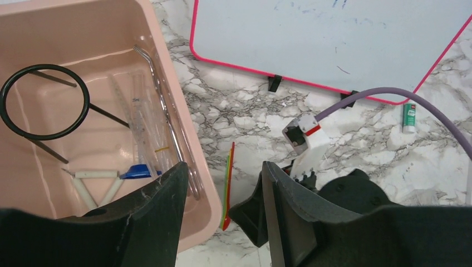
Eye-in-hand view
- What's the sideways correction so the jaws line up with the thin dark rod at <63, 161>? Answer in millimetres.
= left: 242
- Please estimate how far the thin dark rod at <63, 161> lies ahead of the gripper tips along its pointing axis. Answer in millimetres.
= 113
